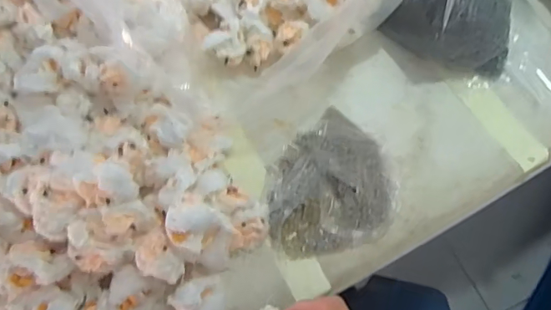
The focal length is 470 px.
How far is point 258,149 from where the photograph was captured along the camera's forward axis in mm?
597

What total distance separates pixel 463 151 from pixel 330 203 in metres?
0.18

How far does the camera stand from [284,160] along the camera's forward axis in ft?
1.86

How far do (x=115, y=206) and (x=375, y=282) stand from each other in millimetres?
404

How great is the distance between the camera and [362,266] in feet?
1.75

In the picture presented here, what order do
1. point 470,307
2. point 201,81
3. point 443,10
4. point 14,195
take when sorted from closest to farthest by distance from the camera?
point 14,195 → point 443,10 → point 201,81 → point 470,307

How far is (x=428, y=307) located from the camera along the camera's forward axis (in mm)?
637

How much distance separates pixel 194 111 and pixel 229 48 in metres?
0.11

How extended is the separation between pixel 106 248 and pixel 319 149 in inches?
10.44

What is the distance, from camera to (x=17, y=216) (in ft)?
1.60

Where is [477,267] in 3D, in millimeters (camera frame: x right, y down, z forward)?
(533, 299, 1207)

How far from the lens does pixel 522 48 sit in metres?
0.62

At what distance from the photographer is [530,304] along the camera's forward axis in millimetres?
1127

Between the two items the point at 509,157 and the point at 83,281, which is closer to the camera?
the point at 83,281

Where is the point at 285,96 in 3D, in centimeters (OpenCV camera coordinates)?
(1.3, -7.6, 62.4)

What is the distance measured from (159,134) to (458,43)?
1.228 feet

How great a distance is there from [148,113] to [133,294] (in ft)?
0.74

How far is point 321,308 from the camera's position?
39.9 cm

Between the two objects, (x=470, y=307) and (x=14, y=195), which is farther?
(x=470, y=307)

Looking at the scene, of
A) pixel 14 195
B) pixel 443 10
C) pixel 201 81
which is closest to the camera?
pixel 14 195

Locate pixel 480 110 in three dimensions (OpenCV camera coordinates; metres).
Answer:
(0.267, -0.056, 0.610)

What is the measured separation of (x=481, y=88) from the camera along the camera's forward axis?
62.3 centimetres

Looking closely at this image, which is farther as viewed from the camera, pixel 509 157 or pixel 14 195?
pixel 509 157
